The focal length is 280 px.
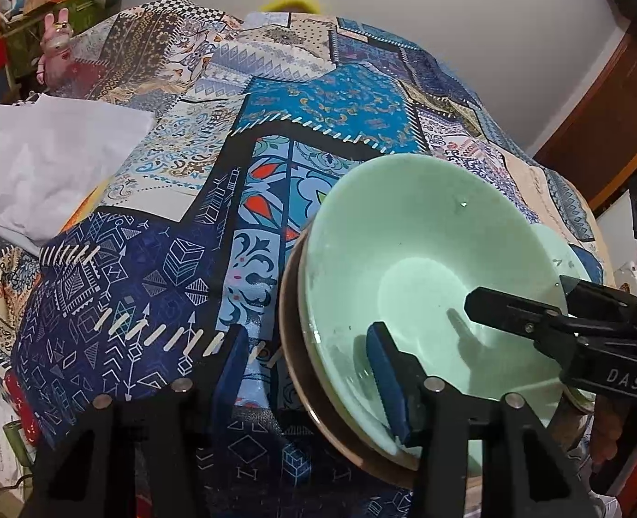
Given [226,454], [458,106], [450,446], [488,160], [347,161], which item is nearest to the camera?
[450,446]

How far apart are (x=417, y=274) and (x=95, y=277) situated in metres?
0.17

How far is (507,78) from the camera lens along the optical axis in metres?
1.29

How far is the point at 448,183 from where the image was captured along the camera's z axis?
0.14 m

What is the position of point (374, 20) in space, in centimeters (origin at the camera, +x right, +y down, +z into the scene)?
(30.2, -122.5, 105.5)

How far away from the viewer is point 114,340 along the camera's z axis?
0.10 meters

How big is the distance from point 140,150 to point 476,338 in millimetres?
316

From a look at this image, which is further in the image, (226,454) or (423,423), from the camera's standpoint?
(226,454)

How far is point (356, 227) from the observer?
0.399 feet

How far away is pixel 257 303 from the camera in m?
0.13

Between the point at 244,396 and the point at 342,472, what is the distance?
0.186ft

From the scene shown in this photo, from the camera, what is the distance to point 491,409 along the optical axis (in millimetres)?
64

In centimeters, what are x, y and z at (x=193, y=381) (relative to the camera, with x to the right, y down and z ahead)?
(-3.9, 3.8, 7.6)

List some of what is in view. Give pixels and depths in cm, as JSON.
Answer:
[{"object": "patterned table", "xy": [160, 293], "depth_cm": 12.5}]

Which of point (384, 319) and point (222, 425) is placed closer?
point (222, 425)

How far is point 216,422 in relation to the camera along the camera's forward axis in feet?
0.23

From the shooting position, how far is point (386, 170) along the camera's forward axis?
0.403 feet

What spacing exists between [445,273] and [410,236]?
3.3 cm
